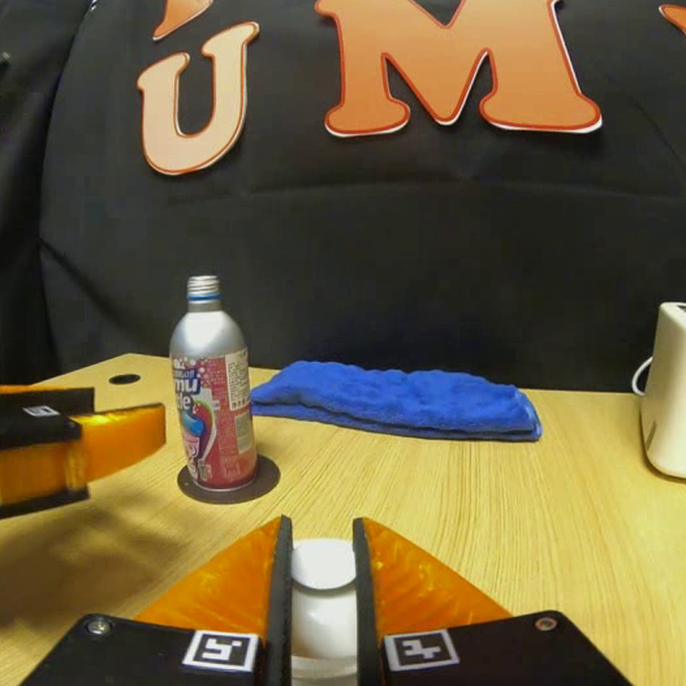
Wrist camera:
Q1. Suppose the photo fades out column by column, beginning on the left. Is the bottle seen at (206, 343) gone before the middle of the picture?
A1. yes

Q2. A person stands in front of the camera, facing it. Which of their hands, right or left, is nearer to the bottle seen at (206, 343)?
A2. right

